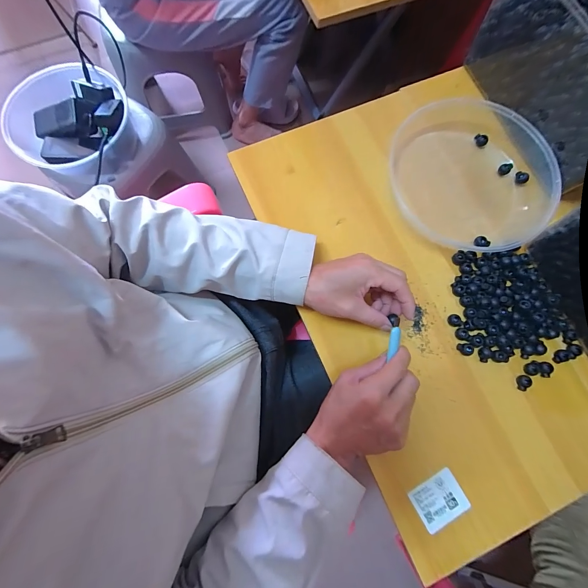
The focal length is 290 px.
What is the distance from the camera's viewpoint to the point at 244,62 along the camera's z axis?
109.9 centimetres

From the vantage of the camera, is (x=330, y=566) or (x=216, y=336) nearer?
(x=216, y=336)

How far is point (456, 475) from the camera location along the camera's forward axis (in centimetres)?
34.9

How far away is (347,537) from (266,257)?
0.842 metres

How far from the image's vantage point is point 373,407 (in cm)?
28.8

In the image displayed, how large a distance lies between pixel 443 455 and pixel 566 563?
1.459ft

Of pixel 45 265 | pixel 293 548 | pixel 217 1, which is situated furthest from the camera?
pixel 217 1

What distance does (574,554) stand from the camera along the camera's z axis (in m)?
0.524

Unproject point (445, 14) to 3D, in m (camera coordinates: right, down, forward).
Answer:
(0.479, -0.882, 0.922)

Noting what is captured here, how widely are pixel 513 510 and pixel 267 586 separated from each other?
0.945 feet

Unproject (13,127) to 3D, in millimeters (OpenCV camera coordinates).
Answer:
(-582, -344, 605)

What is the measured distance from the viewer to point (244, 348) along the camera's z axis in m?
0.347

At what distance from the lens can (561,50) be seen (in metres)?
0.360

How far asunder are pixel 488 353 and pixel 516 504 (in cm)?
17.3

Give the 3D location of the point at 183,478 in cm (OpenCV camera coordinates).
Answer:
(-10.1, 16.9, 26.8)

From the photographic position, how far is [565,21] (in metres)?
0.353

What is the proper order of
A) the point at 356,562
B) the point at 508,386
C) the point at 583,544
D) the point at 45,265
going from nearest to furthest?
the point at 45,265 → the point at 508,386 → the point at 583,544 → the point at 356,562

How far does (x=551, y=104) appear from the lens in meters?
0.387

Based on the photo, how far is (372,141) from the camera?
0.427m

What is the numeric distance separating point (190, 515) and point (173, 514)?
1.8cm

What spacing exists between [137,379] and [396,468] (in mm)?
307

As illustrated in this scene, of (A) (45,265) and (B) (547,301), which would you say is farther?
(B) (547,301)
